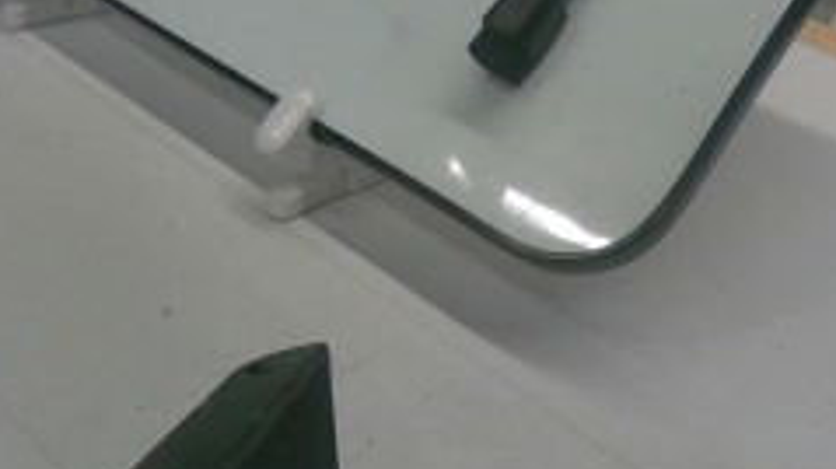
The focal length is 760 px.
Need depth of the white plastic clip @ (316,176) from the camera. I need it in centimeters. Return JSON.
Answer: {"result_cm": 24.4}
